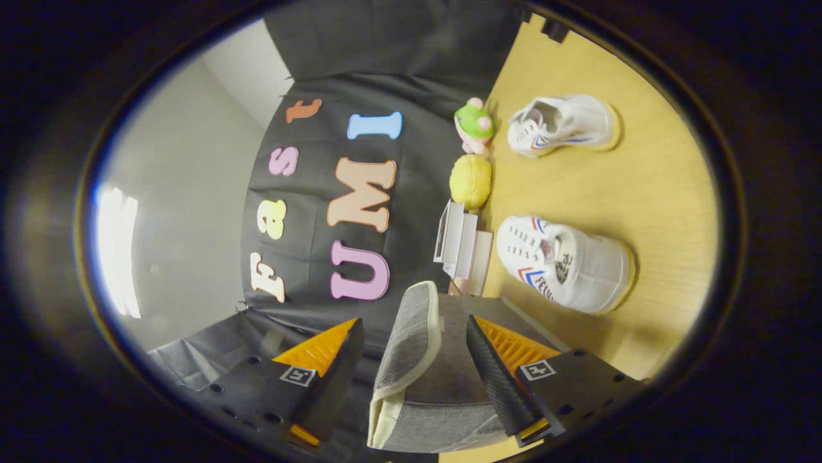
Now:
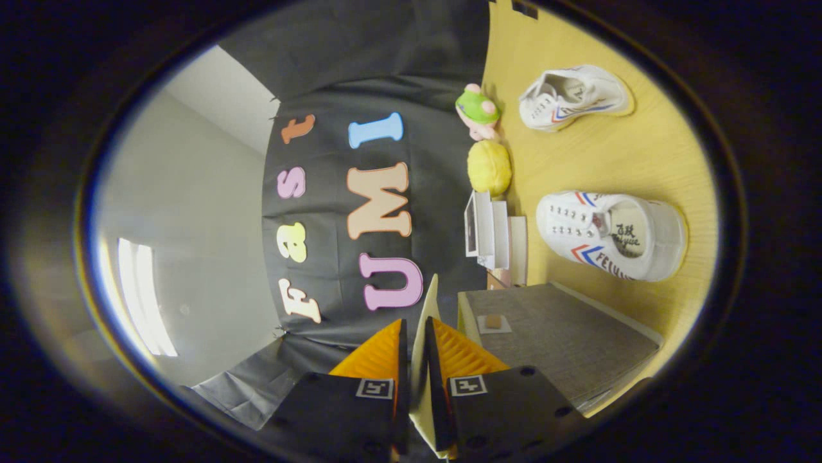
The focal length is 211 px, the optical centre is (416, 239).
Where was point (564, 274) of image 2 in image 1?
[513, 292]
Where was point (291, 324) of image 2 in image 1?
[254, 300]
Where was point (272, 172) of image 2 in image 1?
[268, 147]
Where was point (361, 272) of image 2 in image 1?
[331, 259]
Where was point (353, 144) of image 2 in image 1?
[350, 135]
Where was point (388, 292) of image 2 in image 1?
[354, 283]
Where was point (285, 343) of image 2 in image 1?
[245, 318]
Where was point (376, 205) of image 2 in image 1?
[358, 197]
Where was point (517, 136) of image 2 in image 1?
[503, 155]
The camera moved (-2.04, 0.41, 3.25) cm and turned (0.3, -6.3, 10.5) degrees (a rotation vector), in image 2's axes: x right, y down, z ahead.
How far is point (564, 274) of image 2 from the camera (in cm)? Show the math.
In image 1: (513, 292)
Lens distortion: too large to triangulate
Depth by eye ≈ 27.8 cm
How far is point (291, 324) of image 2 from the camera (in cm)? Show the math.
In image 1: (254, 300)
Lens distortion: too large to triangulate
Depth by eye ≈ 123.4 cm
